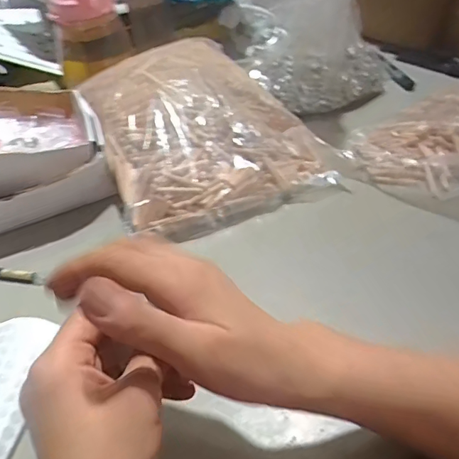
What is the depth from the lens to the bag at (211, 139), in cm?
58.5
